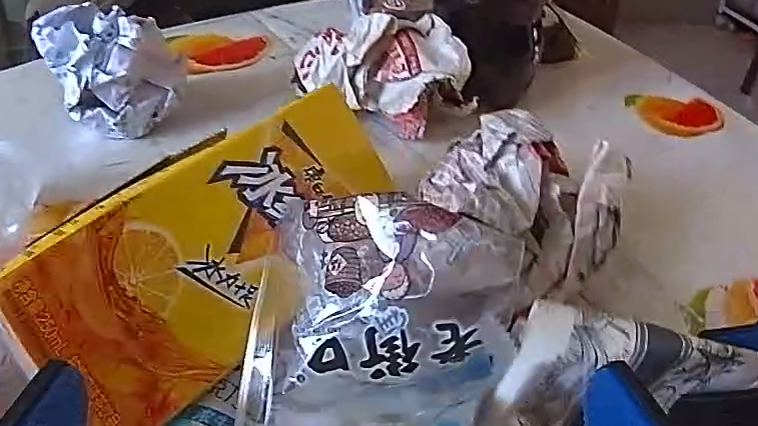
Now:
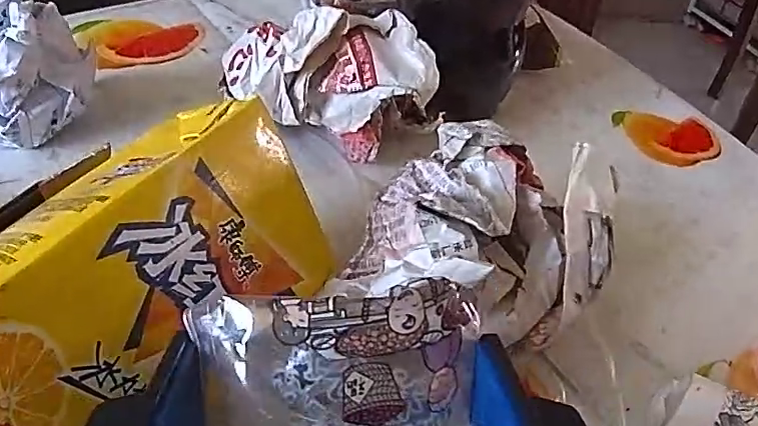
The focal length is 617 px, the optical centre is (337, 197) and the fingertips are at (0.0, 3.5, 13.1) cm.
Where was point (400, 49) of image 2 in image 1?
[438, 44]
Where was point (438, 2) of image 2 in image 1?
[466, 7]
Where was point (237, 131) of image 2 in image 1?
[317, 104]
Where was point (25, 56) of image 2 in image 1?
[133, 60]
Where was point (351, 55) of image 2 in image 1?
[400, 50]
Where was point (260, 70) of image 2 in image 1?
[327, 65]
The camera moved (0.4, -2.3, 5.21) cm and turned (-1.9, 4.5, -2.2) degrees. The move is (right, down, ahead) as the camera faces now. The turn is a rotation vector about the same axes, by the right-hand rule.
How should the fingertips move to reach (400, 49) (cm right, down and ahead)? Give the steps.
Same point in image 1: (438, 44)
Lens distortion: too large to triangulate
Estimated depth ≈ 21.9 cm
Right of the camera ≈ 2.3 cm
Down from the camera ≈ -5.4 cm
From the fingertips = (right, down, depth) - fingertips = (2.3, -5.4, 21.9) - (0.0, 3.5, 13.1) = (2.3, -8.9, 8.8) cm
Between the fingers? no
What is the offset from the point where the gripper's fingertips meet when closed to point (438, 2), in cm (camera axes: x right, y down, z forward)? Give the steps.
Same point in image 1: (466, 7)
Lens distortion: too large to triangulate
Estimated depth ≈ 24.8 cm
Right of the camera ≈ 4.2 cm
Down from the camera ≈ -8.2 cm
From the fingertips = (right, down, depth) - fingertips = (4.2, -8.2, 24.8) - (0.0, 3.5, 13.1) = (4.2, -11.7, 11.7) cm
Between the fingers? no
